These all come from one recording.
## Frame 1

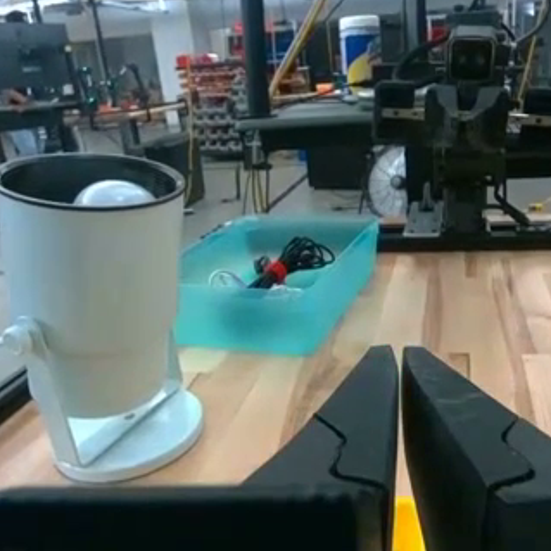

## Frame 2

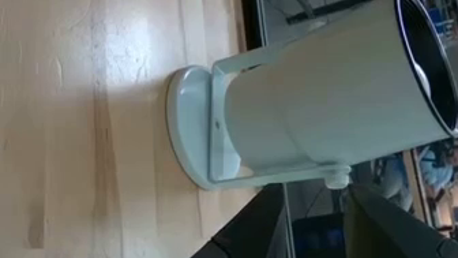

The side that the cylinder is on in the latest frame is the right.
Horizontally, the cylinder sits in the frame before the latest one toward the left.
